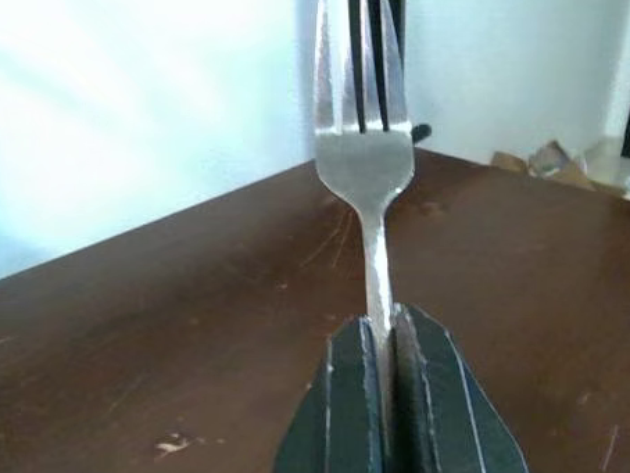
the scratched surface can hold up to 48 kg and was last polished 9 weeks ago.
Tell me the distance between the fork seen at (368, 161) and the spot at pixel (24, 60). Say it as you would aloud.
fifty-six centimetres

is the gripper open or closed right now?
closed, on a fork

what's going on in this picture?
a dark gripper is holding a silver fork with its tines pointing up, over a scratched brown surface with a pale wall behind it.

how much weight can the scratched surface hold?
it can hold up to 48 kg.

I'd like the distance from the camera to the spot at pixel (625, 383). Say it as you would aloud.
thirty-three centimetres

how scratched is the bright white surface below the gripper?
the surface isn't white, it's dark brown, and it has a few light scratches.

